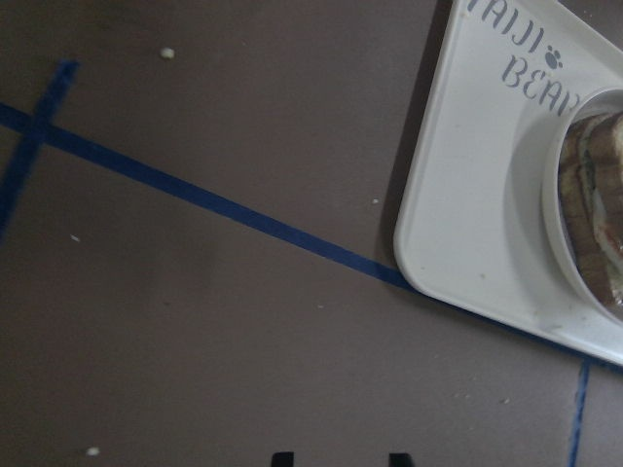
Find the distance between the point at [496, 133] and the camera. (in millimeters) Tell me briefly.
The point at [496, 133] appears at a camera distance of 341 mm.
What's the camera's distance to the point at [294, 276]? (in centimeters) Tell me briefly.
The distance between the lens and the point at [294, 276] is 27.0 cm.
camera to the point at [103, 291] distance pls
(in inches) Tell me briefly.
The point at [103, 291] sits 9.1 in from the camera.
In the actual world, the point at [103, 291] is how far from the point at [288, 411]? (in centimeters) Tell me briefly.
The real-world distance between the point at [103, 291] and the point at [288, 411] is approximately 12.1 cm.
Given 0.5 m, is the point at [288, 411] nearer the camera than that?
Yes
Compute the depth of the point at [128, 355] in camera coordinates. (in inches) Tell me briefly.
The distance between the lens and the point at [128, 355] is 9.1 in.
